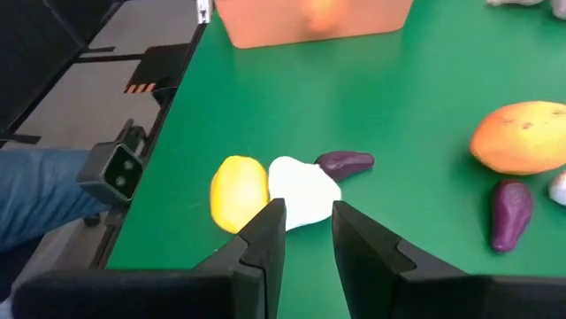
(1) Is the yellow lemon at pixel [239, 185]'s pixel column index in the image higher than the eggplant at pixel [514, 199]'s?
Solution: no
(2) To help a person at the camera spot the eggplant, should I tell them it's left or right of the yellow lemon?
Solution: right
